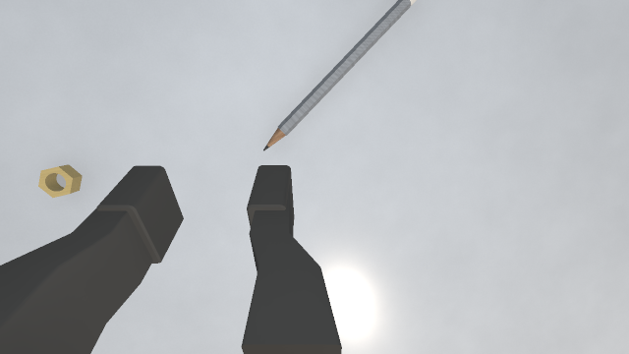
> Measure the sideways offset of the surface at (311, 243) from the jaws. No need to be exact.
right: 1 inch
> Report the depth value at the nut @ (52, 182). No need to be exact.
approx. 7 inches
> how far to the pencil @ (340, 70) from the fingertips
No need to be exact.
approx. 4 inches
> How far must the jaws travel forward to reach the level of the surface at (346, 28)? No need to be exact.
approx. 5 inches
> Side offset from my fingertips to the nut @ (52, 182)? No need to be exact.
left: 5 inches
